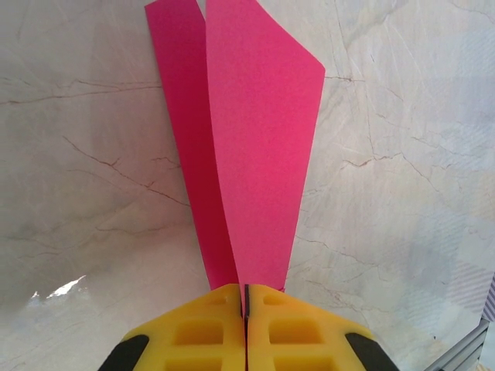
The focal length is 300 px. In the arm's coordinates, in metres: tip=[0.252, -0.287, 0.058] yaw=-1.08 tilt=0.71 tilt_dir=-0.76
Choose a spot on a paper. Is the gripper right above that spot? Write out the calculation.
Paper: pixel (246, 108)
Going straight down, the gripper lands at: (181, 254)
Gap right in the image ≈ 0.032 m
Gap up in the image ≈ 0.057 m
Image right, in the arm's axes = (cos(yaw), sin(yaw)) = (cos(-1.08), sin(-1.08)) = (0.471, -0.882)
Image up, in the arm's axes = (-sin(yaw), cos(yaw)) = (0.882, 0.471)
Move = gap right × image right + gap up × image up = 0.032 × (0.471, -0.882) + 0.057 × (0.882, 0.471) = (0.065, -0.001) m
Target = tip + move = (0.252, -0.287) + (0.065, -0.001) = (0.317, -0.288) m
Distance to move = √(0.065² + (-0.001)²) = 0.065 m
Lined up (within 0.02 m)? 0.065 ≥ 0.02, so no
